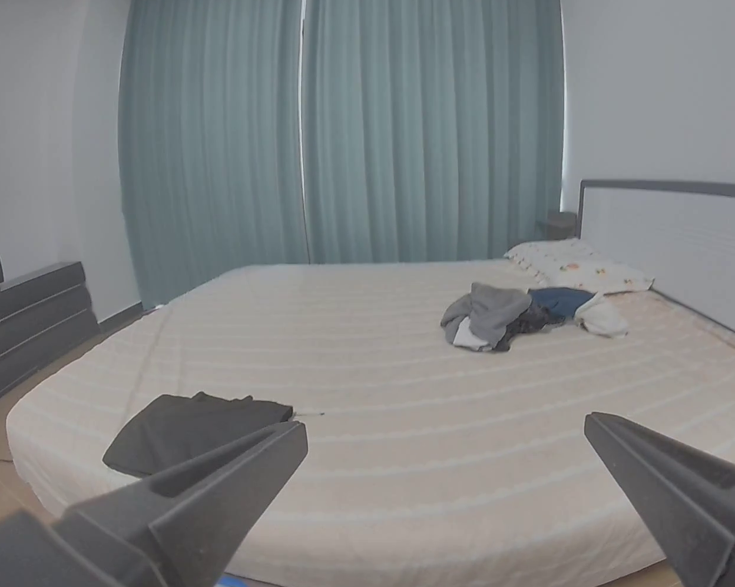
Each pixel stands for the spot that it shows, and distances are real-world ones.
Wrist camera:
Between the spot at (610, 25) and the spot at (310, 47), how far is it?
5.7 feet
Between the spot at (337, 134) and the spot at (279, 229), how far is it?
2.4 feet
Between the spot at (297, 347) and the spot at (698, 199), how far is it?
4.3 feet
